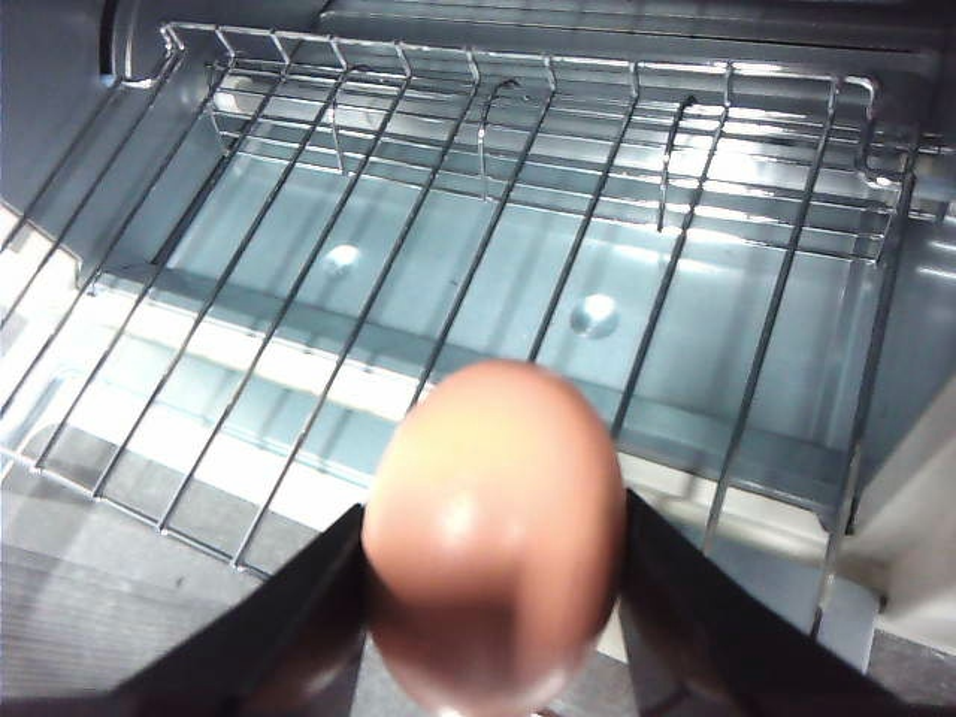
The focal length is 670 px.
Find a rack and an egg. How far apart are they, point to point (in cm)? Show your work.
Rack: at (758, 175), depth ≈ 21.2 cm
Egg: at (493, 531), depth ≈ 9.0 cm
Difference in the image plane ≈ 11.6 cm
Depth difference = 21.2 − 9.0 = 12.2 cm
Straight-line distance = √(difference in the image plane² + depth difference²) = √(11.6² + 12.2²) = 16.8 cm
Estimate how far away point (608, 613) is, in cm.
9.7
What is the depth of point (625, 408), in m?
0.165
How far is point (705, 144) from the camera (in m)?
0.216
